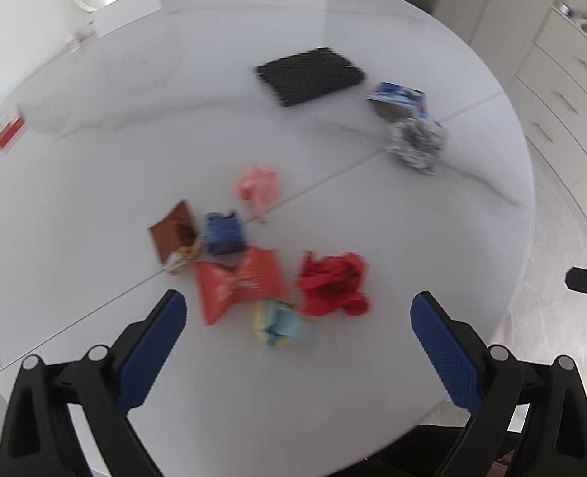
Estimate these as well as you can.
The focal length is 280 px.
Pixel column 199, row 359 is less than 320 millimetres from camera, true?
Yes.

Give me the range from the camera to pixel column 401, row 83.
It's 343 millimetres away.

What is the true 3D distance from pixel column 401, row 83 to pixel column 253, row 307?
I get 363 millimetres.

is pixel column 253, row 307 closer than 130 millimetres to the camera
No.

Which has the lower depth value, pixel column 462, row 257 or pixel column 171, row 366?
Looks like pixel column 171, row 366.

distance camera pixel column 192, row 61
Depth: 360 millimetres.

